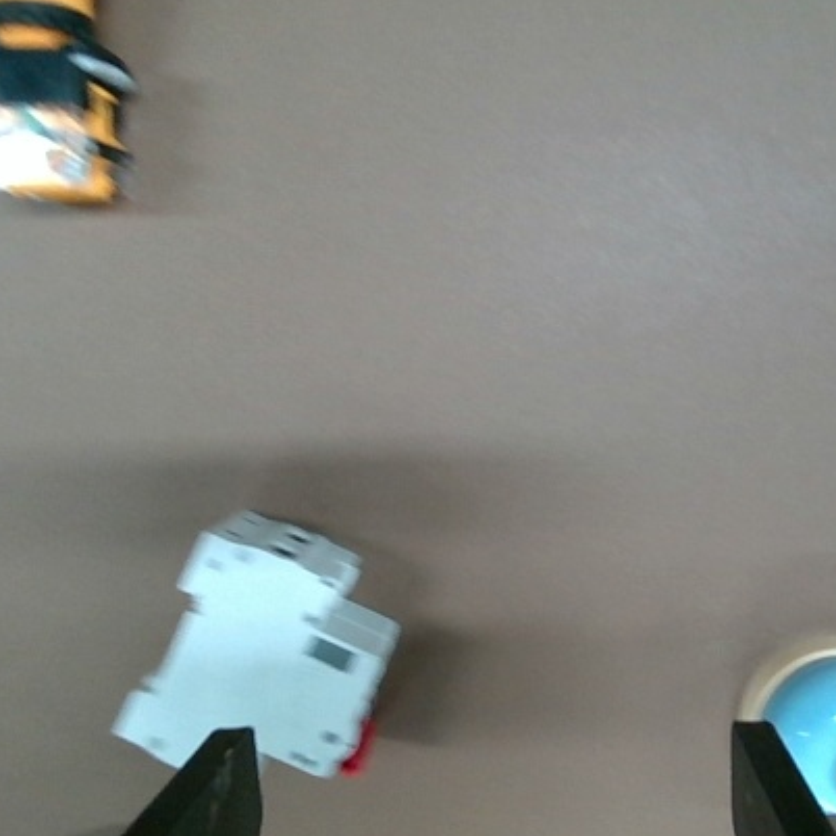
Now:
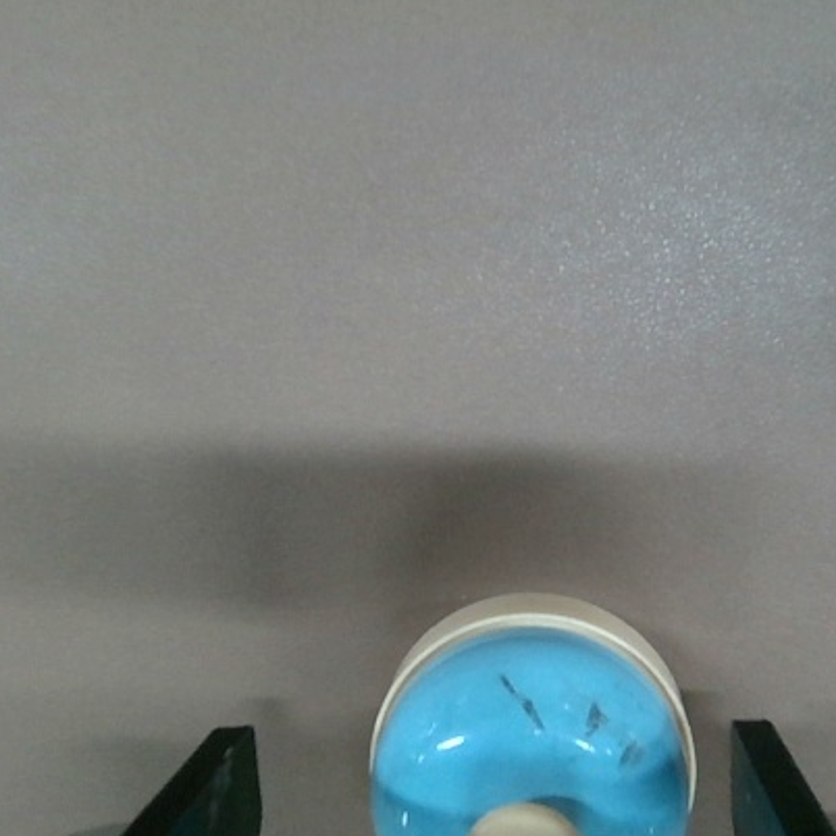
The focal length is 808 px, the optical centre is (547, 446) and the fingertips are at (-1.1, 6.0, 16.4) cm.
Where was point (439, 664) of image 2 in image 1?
[798, 681]
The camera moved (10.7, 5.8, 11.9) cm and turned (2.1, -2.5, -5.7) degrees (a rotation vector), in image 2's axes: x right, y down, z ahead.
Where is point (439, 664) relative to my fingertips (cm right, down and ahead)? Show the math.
Same point in image 1: (798, 681)
Lens distortion: small
With the camera's turn undone = (798, 681) rotated by (-2.1, 2.5, 5.7) degrees = (814, 743)
Disparity in x = 814 - 439 = 375 px
Pixels from centre = 814 - 547 = 267 px
Depth = (focal length * move right - pixels from centre * move ahead) / disparity = (808 * 10.7 - 267 * 11.9) / 375 = (8645.6 - 3177.3) / 375 = 5468.3 / 375 = 14.6 cm
Right of the camera = (x - centre x) * depth / focal length = (439 - 547) * 14.6 / 808 = -2.0 cm
Down from the camera = (y - centre y) * depth / focal length = (664 - 446) * 14.6 / 808 = 3.9 cm
Offset = (right, down, depth) - fingertips = (-2.0, 3.9, 14.6) - (-1.1, 6.0, 16.4) = (-0.9, -2.1, -1.8) cm
Between the fingers? no
